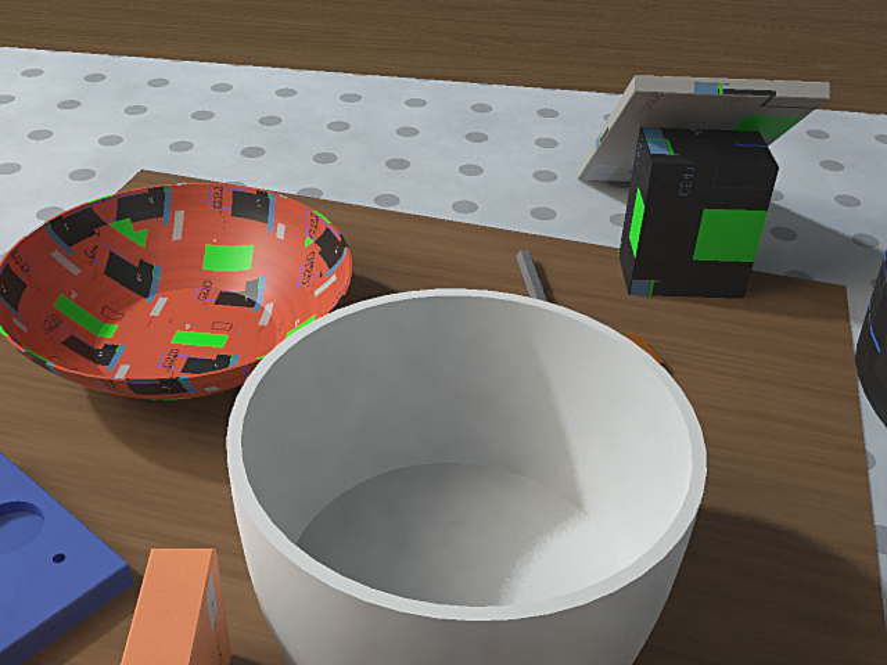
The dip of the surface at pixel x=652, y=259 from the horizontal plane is 90°.
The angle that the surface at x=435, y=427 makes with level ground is 80°.
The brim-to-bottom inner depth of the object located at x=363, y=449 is 7.5 centimetres.
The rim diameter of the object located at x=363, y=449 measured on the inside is 13.4 centimetres.
